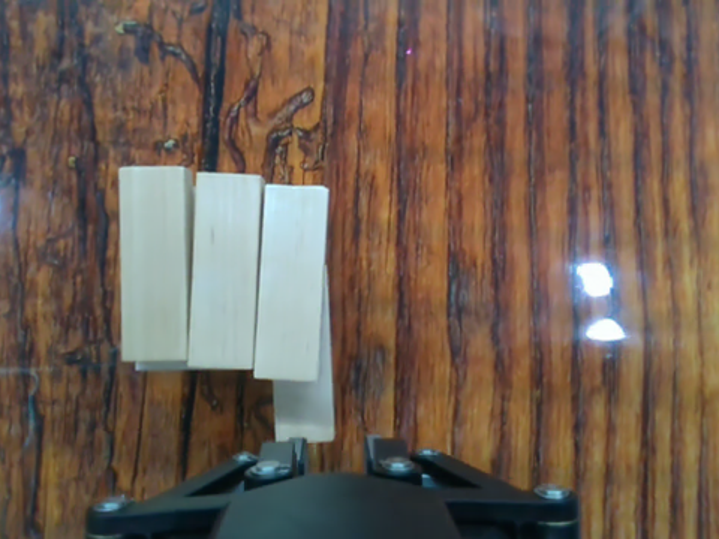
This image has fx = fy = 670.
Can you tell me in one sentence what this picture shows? A black gripper reaches toward a small group of pale rectangular blocks, some resting on others, on a glossy brown wood-grain surface.
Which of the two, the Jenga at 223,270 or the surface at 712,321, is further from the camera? the surface at 712,321
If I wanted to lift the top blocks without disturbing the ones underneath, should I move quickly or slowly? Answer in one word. Slowly
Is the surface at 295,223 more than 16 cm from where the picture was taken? yes
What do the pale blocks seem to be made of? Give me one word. Wood
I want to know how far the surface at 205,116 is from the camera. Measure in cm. 34.6 cm
